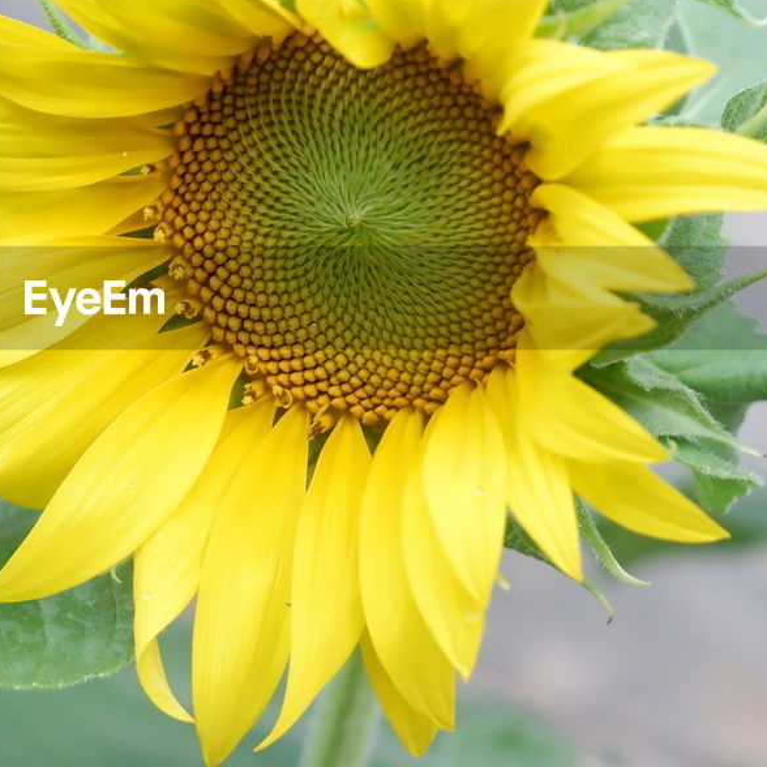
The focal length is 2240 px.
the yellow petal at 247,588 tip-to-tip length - 0.06 m
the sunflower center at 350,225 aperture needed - 0.07 m
